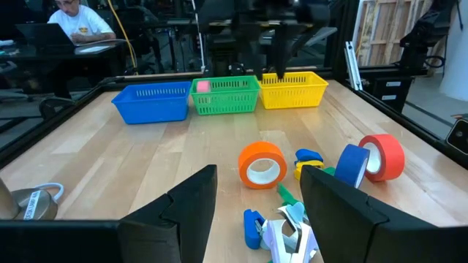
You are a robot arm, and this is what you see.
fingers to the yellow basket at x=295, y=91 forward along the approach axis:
16.7 inches
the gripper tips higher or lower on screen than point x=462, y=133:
Lower
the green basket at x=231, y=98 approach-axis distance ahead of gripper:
15.8 inches
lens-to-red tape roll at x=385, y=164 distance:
11.5 inches
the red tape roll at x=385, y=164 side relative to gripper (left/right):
Right
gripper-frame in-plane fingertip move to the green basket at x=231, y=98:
Left 0.8 inches; down 1.8 inches
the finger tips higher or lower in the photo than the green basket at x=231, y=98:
Lower
